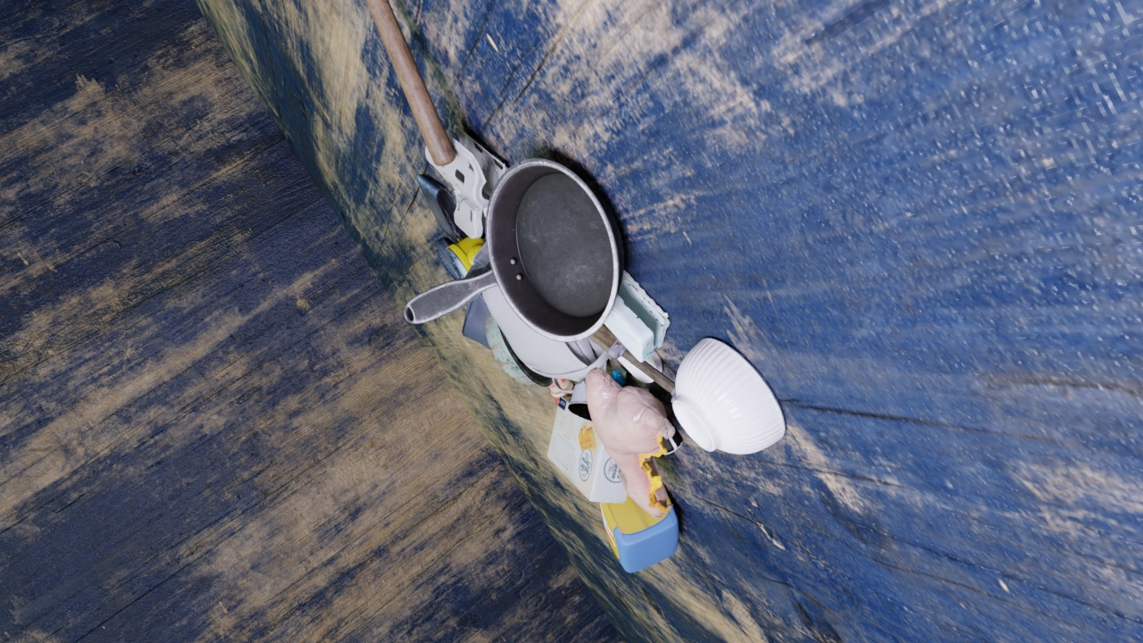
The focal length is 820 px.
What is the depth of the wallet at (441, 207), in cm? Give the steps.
Edges: (425, 174), (458, 240)
Real size ≈ 12.3 cm
Apparent size = √((458 − 425)² + (240 − 174)²) = 74 px
Depth = focal length × real size ÷ apparent size = 820 × 12.3 ÷ 74 = 136.3 cm
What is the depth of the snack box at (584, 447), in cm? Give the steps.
Edges: (560, 402), (620, 503)
Real size ≈ 17.4 cm
Apparent size = √((620 − 560)² + (503 − 402)²) = 117 px
Depth = focal length × real size ÷ apparent size = 820 × 17.4 ÷ 117 = 121.9 cm
